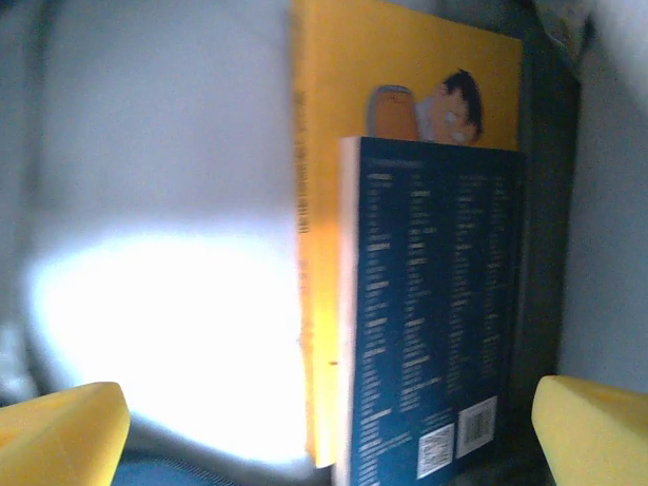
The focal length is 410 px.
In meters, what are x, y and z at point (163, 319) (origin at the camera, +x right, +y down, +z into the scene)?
(-0.073, 0.035, 0.187)

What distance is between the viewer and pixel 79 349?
16.8cm

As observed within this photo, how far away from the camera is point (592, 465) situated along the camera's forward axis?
0.244 ft

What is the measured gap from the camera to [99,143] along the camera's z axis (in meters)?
0.17

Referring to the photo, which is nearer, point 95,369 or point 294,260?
point 95,369

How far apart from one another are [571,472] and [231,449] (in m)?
0.17

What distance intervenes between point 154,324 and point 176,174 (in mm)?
69

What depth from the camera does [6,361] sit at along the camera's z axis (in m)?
0.15

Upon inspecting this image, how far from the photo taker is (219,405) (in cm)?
20.1

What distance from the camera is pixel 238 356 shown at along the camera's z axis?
206mm

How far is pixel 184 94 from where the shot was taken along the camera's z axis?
19.3 centimetres

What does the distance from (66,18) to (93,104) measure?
0.04 meters

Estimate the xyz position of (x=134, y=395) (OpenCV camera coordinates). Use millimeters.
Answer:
(-84, 68, 179)

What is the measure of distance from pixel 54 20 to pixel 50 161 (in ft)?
0.19

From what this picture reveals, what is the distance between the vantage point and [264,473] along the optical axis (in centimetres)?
21.3

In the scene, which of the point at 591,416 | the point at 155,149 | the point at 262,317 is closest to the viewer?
the point at 591,416
